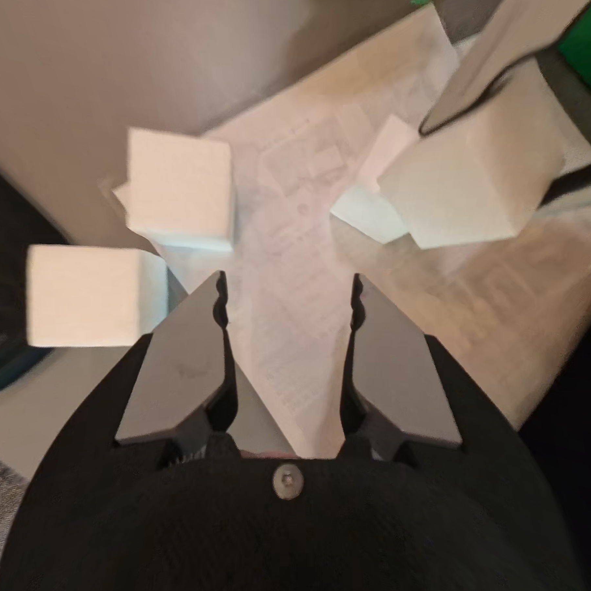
the surface at (288, 105) to the surface at (261, 128) dist:
27 mm.
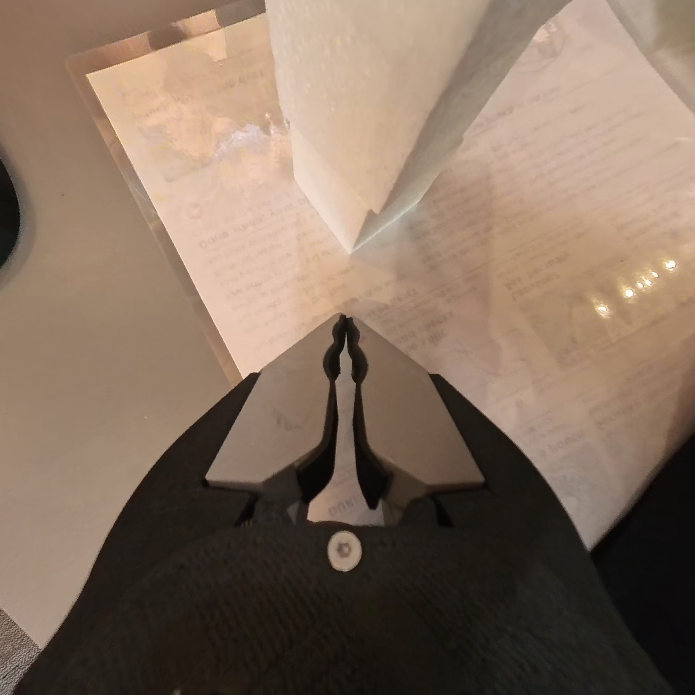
the surface at (674, 610) to the surface at (583, 114) dist:
242 mm.
